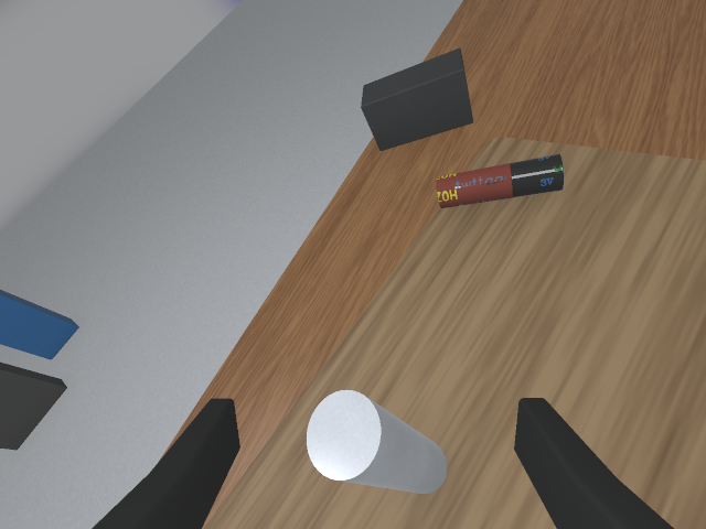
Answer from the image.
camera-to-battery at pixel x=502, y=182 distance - 204 millimeters.
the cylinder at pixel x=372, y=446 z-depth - 88 millimeters.
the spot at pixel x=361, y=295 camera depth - 224 millimeters.
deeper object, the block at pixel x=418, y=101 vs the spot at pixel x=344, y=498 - The block at pixel x=418, y=101.
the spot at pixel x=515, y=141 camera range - 241 millimeters.
